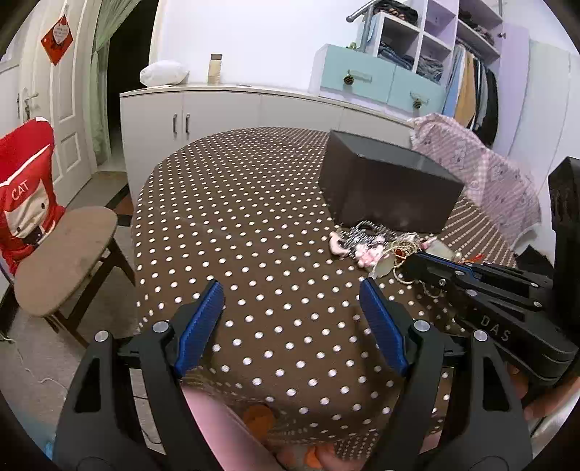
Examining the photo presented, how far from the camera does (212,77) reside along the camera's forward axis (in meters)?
1.04

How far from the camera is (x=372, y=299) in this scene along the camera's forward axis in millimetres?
96

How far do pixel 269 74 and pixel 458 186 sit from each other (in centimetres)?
136.0

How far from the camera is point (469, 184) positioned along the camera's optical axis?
25.97 inches

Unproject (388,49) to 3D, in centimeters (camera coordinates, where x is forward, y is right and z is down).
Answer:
(80.1, 49.2, -89.0)

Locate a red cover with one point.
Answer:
(24,202)

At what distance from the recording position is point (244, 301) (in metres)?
0.12

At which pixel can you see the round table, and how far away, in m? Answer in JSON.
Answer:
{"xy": [231, 217], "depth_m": 0.185}

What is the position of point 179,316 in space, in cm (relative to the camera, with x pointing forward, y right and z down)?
(7.9, -4.6, 3.8)

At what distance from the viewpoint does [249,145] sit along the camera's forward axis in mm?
344

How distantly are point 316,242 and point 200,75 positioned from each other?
1494 mm

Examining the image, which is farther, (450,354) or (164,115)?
(164,115)

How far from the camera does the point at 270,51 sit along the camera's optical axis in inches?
42.32

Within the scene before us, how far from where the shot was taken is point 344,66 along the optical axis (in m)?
0.86

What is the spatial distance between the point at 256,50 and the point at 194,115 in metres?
0.64

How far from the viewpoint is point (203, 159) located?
10.83 inches

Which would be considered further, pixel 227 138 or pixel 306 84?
pixel 306 84

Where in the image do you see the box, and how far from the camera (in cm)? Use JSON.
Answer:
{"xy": [385, 189], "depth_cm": 18.0}

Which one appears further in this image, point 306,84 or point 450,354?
point 306,84

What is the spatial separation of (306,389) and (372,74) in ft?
3.97
